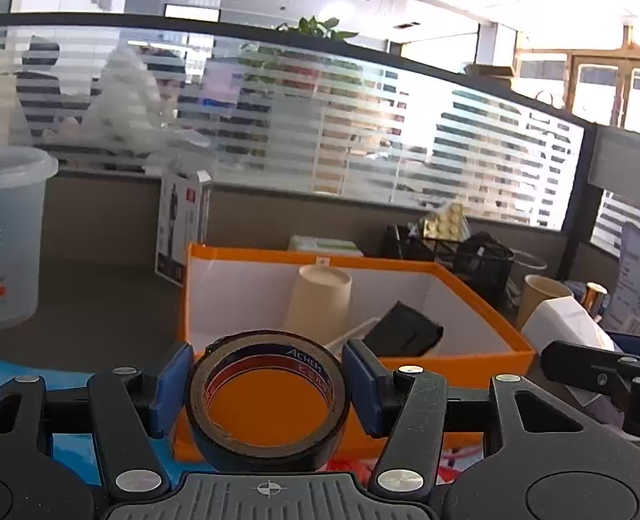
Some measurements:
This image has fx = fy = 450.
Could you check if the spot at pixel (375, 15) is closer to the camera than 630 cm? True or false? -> true
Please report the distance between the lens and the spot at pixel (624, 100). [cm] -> 357.9 cm.
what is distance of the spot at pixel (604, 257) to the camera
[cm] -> That's 70.0 cm.
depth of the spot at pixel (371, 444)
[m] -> Roughly 0.330 m from the viewpoint.
